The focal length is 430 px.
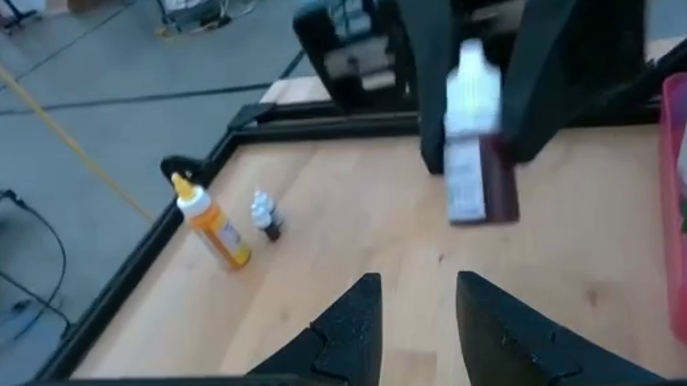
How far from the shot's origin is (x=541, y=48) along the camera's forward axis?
0.10m

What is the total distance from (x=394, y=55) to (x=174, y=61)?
12.948ft

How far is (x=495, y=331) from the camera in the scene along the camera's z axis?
0.246ft

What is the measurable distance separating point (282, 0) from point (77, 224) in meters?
2.80

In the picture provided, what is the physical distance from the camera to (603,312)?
0.30 meters

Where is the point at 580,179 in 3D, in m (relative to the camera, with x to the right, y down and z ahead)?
(0.231, -0.013, 0.398)

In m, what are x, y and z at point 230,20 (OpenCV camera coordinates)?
(-1.044, -1.599, 4.116)

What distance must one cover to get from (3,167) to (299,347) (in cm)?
377.0

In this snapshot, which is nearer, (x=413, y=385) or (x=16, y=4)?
(x=413, y=385)

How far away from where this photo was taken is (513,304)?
8.1 centimetres

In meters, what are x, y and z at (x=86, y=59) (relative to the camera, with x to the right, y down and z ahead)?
(-2.512, -1.300, 4.421)

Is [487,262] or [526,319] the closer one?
[526,319]

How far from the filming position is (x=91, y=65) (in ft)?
14.03

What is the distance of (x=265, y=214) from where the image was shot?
45.2 cm

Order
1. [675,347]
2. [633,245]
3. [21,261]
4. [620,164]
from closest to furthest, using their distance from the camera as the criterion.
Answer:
[675,347], [633,245], [620,164], [21,261]

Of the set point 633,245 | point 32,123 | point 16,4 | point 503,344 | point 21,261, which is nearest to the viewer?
point 503,344

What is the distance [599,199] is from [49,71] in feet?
17.39

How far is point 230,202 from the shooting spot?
1.787 feet

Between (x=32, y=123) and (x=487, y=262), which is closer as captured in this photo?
(x=487, y=262)

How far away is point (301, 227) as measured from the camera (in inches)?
18.58

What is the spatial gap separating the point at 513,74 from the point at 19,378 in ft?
6.74

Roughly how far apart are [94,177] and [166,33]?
2.33 meters

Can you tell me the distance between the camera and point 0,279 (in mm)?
2098
